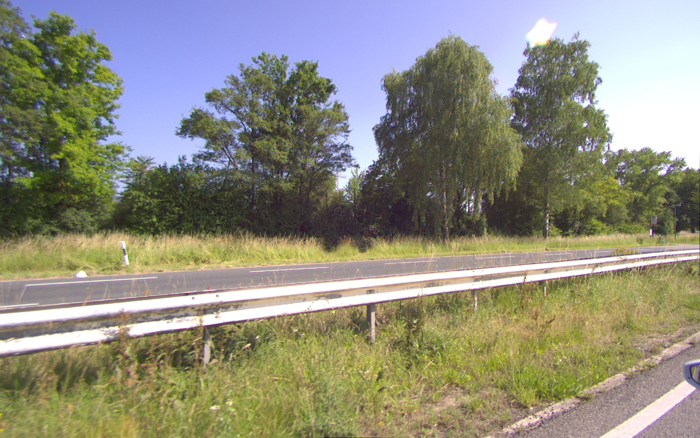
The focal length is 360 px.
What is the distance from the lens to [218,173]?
2340cm

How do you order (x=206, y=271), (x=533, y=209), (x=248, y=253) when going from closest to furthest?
(x=206, y=271) < (x=248, y=253) < (x=533, y=209)

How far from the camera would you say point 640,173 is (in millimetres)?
66415

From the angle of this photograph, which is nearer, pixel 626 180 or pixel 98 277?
pixel 98 277

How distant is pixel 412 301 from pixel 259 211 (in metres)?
22.6

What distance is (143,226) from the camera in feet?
73.3

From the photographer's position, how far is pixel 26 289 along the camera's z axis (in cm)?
1099

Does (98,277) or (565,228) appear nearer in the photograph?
(98,277)

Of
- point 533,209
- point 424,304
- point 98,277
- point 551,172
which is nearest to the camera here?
point 424,304

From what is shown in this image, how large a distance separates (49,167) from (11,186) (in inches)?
106

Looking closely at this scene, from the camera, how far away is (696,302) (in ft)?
22.9

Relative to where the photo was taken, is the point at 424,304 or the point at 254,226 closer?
the point at 424,304

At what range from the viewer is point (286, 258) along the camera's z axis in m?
18.0

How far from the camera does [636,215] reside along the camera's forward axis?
242 ft

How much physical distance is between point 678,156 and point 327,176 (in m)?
73.2

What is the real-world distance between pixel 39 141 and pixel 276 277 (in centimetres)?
1733

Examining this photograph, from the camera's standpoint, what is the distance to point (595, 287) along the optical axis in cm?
691

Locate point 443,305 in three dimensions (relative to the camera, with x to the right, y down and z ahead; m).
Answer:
(1.48, 1.31, 5.88)

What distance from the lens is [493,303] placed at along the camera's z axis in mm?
6145

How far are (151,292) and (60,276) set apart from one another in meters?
5.75

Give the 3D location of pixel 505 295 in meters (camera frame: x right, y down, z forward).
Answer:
(2.71, 1.25, 6.39)

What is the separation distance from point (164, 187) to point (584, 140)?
37.3 meters

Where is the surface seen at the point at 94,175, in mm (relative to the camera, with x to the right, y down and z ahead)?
(-15822, -2711, 21967)
